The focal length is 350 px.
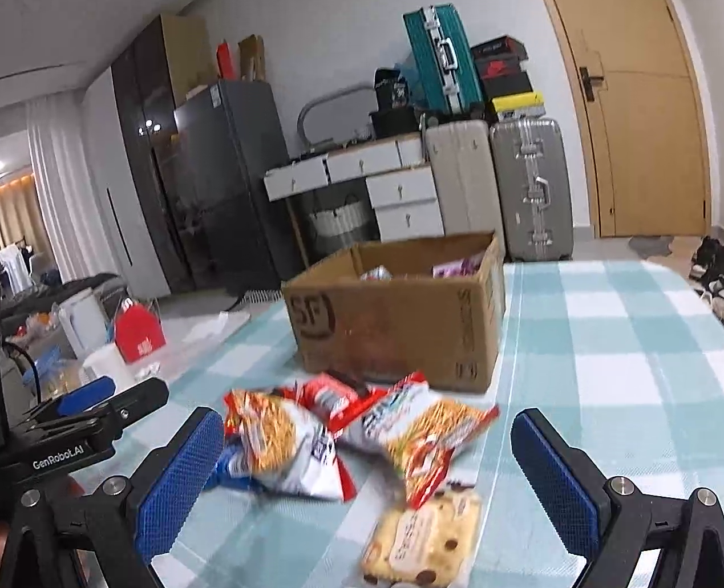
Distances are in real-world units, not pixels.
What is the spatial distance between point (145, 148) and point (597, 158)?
3.59 metres

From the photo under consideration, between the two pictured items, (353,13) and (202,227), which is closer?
(353,13)

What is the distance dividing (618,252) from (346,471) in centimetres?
218.5

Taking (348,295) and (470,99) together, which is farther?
(470,99)

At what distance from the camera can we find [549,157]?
1496mm

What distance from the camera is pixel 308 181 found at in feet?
6.85

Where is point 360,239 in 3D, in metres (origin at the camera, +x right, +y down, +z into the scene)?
(-0.007, -0.345, 2.215)

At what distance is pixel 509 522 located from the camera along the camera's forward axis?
0.18 metres

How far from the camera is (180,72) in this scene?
2.19m

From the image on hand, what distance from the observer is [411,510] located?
194mm

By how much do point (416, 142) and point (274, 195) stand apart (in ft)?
3.25

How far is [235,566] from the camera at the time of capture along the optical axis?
7.36 inches

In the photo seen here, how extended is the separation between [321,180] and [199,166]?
1.05 m

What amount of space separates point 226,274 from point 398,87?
6.248 feet

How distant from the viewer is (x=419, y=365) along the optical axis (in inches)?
13.15

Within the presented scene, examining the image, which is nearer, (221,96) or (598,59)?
(598,59)

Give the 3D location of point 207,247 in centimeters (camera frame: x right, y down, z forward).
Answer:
(-128.3, -39.7, 271.1)

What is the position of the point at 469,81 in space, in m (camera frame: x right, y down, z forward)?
(0.568, -1.152, 1.567)

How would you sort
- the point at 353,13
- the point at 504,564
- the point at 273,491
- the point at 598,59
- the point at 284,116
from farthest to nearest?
the point at 284,116 > the point at 353,13 > the point at 598,59 > the point at 273,491 > the point at 504,564

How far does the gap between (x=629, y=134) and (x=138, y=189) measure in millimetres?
4027

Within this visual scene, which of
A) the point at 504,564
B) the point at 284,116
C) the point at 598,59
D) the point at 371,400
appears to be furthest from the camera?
the point at 284,116

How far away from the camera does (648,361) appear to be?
270 mm

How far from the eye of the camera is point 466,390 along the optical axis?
0.32 metres
